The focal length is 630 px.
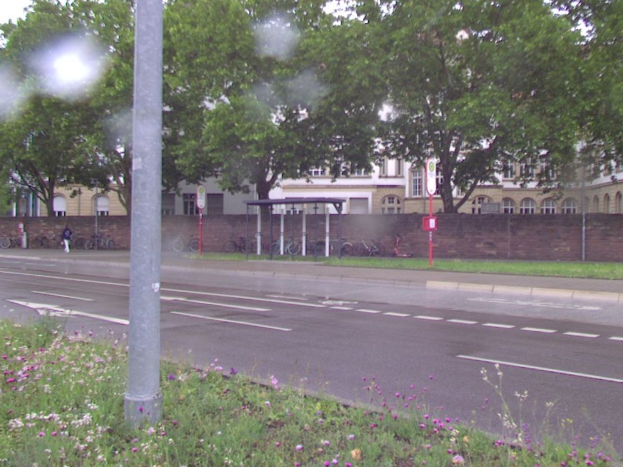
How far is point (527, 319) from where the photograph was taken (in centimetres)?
1148

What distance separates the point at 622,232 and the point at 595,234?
1.24m

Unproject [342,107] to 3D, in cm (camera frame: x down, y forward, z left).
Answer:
(-632, 3214, -161)

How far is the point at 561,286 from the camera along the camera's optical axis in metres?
15.4

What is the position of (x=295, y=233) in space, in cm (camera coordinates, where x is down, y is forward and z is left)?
(-1, 3527, 88)

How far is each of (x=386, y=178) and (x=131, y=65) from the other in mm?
61352

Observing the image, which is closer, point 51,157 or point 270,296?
point 270,296

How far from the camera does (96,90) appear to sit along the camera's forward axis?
3301 centimetres

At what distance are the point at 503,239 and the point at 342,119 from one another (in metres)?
10.2

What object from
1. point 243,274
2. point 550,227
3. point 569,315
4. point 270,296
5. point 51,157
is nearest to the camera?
point 569,315

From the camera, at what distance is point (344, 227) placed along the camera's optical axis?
1343 inches

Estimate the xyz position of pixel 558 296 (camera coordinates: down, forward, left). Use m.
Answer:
(1.42, 14.45, -5.74)

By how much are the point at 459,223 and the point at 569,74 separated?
9.89m

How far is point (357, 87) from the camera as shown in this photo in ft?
87.2

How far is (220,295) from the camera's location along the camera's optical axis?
55.7 ft

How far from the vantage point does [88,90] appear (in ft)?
106

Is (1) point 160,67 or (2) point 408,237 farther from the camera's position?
(2) point 408,237

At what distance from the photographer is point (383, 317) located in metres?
11.7

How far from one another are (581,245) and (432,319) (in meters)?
22.1

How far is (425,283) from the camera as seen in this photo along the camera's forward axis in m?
17.4

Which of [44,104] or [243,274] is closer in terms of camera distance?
[243,274]

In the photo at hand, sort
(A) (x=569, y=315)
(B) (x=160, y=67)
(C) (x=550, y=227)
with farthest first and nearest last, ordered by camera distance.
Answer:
(C) (x=550, y=227) → (A) (x=569, y=315) → (B) (x=160, y=67)

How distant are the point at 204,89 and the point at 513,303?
69.5 feet
